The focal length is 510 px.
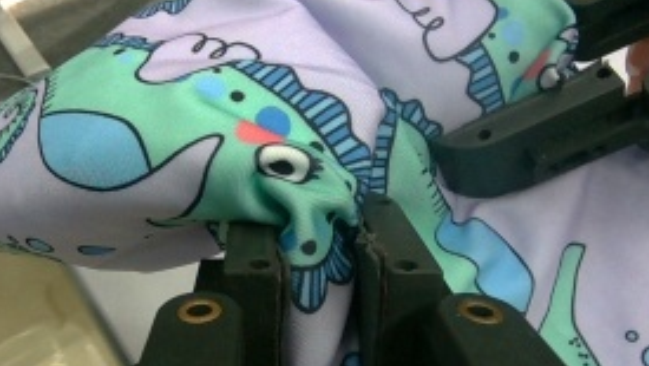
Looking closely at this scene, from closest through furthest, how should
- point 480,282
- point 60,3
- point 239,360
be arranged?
point 239,360, point 480,282, point 60,3

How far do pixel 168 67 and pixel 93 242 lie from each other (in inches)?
1.42

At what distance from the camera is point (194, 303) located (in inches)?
2.74

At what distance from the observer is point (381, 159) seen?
3.90 inches

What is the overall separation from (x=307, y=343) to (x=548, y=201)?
0.212ft

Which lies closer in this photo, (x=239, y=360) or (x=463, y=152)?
(x=239, y=360)

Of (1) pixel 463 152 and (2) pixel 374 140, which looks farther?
(1) pixel 463 152

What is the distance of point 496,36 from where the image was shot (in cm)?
12.2

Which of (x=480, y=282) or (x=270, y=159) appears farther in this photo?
(x=480, y=282)

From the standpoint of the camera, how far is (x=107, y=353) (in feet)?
0.86

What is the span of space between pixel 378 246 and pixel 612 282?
6.2 cm

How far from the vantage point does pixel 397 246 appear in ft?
0.27

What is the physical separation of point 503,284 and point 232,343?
0.213ft

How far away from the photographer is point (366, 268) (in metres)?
0.08

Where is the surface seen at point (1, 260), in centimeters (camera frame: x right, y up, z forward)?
(-16.0, -3.8, 23.4)

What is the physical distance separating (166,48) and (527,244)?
0.08 m

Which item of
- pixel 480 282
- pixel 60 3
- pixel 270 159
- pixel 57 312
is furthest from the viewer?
pixel 60 3

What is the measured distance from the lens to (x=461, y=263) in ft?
0.35

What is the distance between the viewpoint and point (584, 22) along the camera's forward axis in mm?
141

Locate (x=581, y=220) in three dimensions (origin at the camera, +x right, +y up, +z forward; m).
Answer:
(0.055, -0.008, 0.118)

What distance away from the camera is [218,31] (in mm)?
96

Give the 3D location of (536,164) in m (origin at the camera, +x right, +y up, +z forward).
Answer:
(0.047, 0.004, 0.123)
